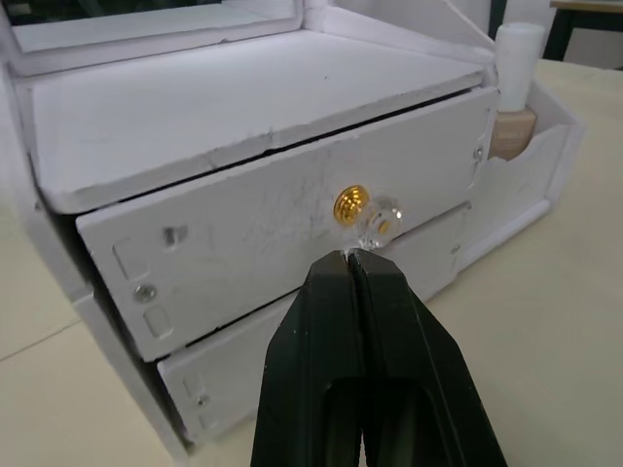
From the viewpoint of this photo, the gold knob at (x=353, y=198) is 128 millimetres away.
